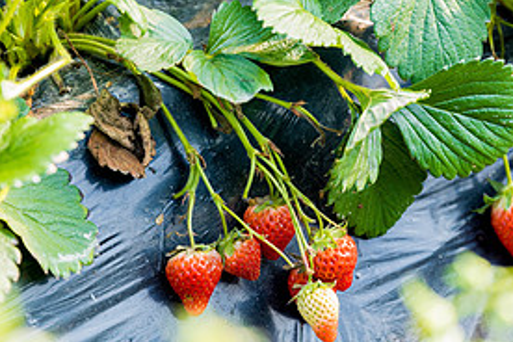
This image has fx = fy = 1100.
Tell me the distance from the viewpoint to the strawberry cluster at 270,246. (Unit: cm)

51.5 cm

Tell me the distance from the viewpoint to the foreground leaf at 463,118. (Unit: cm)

52.7 cm

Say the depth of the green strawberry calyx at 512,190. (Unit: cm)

59.3 cm

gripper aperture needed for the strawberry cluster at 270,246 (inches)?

3.4 in

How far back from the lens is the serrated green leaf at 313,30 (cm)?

48.8 cm

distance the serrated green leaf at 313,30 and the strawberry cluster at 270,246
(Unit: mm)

102 mm

